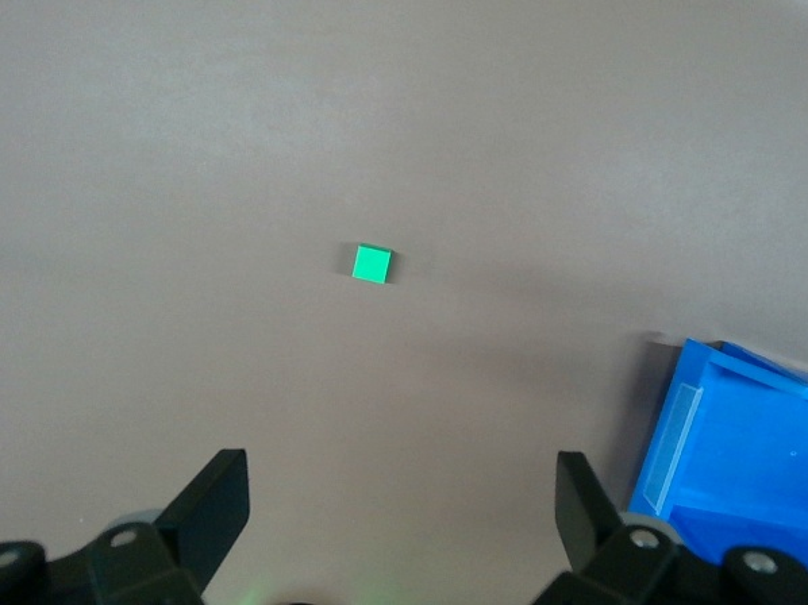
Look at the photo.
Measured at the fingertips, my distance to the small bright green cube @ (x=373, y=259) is 16.2 inches.
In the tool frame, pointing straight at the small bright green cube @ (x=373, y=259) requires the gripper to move up.
